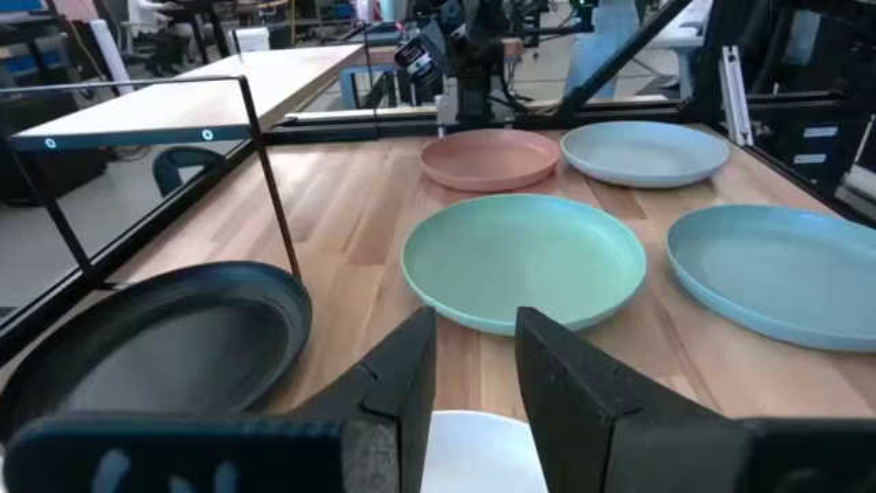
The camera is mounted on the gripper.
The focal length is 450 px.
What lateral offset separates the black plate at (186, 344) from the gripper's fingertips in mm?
left: 206
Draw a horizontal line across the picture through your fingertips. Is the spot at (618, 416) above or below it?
below
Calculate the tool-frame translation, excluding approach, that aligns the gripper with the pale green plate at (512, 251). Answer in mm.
right: 57; down: 91
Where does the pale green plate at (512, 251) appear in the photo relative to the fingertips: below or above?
above
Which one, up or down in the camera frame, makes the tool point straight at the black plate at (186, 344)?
down
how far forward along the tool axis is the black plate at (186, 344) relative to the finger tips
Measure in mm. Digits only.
196
